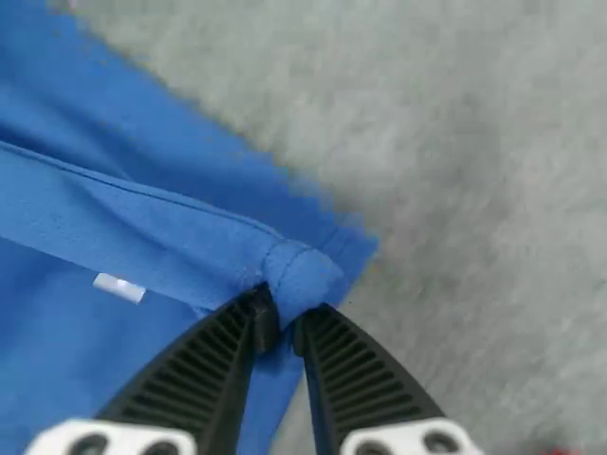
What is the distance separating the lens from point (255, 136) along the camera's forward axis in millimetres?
192

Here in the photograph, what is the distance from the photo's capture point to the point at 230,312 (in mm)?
115

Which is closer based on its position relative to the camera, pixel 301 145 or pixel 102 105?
pixel 102 105

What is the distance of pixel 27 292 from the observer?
16.2cm

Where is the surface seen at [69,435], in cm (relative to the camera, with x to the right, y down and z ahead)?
(-4.0, 3.4, 6.9)

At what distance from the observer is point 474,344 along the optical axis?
0.227m

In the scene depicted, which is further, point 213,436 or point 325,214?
point 325,214

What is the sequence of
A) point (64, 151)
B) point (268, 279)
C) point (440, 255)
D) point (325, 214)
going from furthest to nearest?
point (440, 255) → point (325, 214) → point (64, 151) → point (268, 279)

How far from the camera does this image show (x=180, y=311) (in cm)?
16.9

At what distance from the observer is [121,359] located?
0.554 ft

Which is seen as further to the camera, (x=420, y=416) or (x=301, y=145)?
(x=301, y=145)

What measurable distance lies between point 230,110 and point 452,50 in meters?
0.119

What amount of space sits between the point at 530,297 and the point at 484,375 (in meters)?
0.050

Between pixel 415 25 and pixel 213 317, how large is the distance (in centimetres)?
17.9

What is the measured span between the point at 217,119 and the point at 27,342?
11.6cm

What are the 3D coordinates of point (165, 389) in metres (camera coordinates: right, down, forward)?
(-0.029, 0.032, 0.085)

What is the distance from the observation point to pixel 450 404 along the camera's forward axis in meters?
0.225

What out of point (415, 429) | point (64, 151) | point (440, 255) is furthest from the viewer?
point (440, 255)

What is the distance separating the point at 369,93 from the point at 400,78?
0.062ft

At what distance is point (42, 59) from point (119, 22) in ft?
0.112

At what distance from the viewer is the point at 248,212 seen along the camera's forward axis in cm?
18.2

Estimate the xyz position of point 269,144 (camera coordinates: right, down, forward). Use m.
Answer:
(-0.020, -0.038, 0.194)

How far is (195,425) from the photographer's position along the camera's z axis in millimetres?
79
